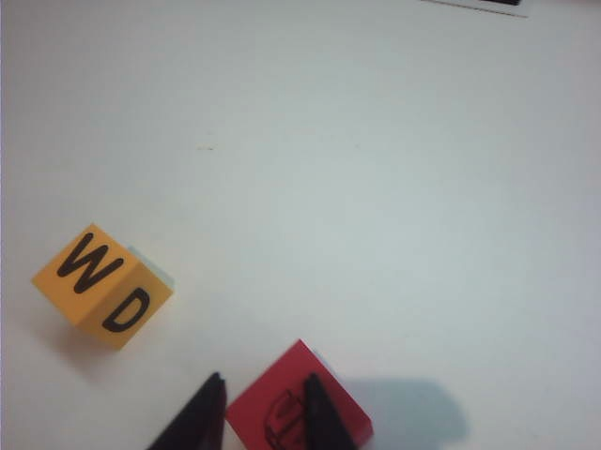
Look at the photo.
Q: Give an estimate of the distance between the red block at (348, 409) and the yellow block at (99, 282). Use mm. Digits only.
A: 163
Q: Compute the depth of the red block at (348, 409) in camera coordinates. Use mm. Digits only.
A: 197
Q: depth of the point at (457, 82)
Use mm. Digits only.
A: 366
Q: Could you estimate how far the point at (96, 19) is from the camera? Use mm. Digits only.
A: 521
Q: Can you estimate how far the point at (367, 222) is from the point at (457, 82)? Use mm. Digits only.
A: 158
